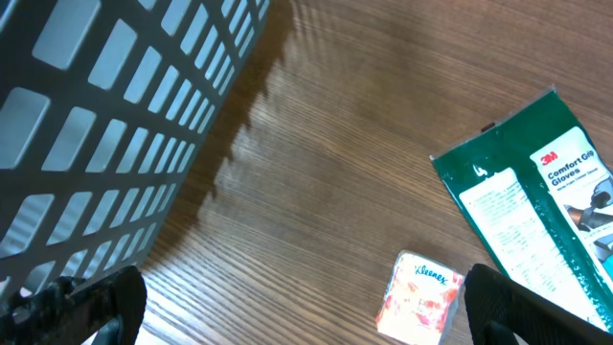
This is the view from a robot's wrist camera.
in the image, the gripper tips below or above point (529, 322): above
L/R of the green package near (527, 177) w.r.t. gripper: right
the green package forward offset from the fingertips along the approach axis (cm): 18.3
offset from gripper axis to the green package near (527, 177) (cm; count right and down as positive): 20.3, 5.6
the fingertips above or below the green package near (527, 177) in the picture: below
